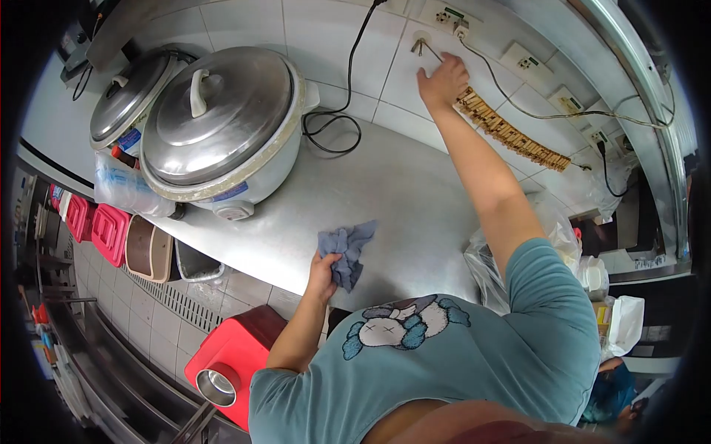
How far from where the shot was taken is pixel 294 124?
0.41 meters

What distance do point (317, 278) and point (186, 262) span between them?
2.639 feet

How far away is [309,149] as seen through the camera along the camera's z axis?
0.69 metres

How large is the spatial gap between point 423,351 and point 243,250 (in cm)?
55.0

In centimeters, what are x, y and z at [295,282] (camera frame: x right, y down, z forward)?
(-17.9, 16.9, 60.2)

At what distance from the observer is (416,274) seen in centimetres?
65.5

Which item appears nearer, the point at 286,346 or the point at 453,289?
the point at 286,346

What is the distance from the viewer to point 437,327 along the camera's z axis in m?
0.25

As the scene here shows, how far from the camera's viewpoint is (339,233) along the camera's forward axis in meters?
0.55

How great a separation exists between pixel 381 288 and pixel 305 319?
26.3 cm

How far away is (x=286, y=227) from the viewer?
2.036ft

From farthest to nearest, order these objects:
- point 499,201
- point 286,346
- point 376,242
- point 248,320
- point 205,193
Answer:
point 248,320
point 376,242
point 286,346
point 205,193
point 499,201

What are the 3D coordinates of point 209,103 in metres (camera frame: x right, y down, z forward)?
(-0.299, -0.235, 0.334)

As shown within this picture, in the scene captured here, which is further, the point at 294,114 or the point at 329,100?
the point at 329,100

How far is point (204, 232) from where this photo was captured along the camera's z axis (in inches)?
22.50

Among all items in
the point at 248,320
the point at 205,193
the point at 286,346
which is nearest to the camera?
the point at 205,193

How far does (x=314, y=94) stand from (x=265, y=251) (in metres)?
0.44

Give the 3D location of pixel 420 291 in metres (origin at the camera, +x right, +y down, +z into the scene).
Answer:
(0.179, 0.206, 0.644)

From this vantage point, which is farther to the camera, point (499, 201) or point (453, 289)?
point (453, 289)

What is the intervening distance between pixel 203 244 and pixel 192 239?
0.05 meters

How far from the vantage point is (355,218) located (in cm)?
66.0

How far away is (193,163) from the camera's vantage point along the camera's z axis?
0.33m

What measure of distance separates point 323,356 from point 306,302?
21.0 cm
